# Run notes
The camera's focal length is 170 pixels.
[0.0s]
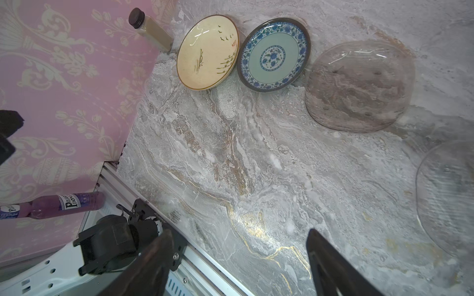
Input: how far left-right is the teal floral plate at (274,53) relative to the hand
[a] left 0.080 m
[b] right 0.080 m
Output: b
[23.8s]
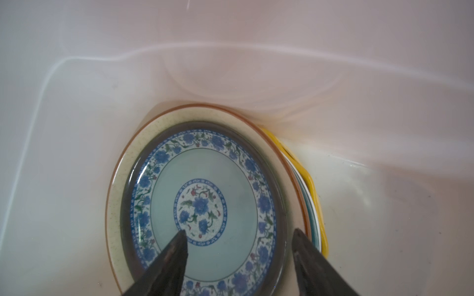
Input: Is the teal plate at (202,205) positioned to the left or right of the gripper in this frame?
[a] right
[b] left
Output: b
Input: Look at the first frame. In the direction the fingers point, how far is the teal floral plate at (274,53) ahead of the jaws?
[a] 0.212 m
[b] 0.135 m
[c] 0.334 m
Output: c
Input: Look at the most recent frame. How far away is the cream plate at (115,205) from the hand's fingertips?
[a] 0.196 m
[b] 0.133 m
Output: b
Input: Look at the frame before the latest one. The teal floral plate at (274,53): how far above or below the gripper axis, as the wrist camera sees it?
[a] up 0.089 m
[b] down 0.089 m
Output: a
